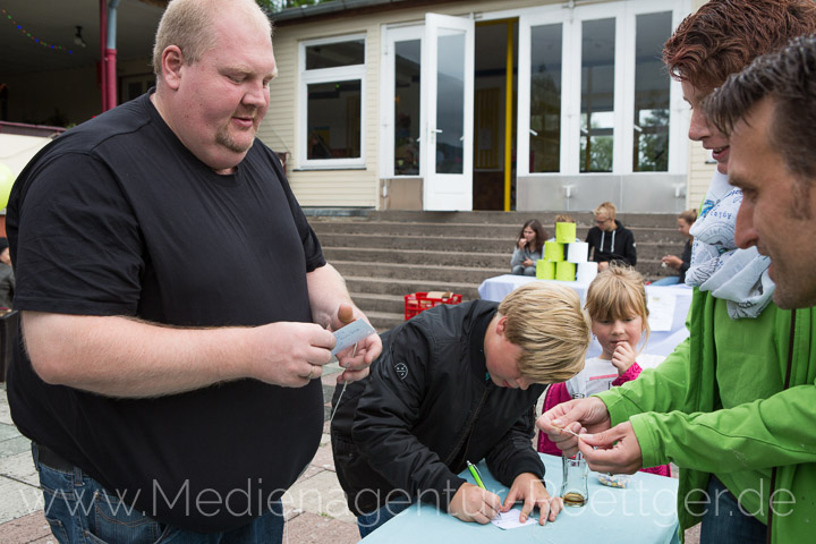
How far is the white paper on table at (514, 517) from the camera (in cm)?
192.0
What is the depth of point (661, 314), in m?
5.422
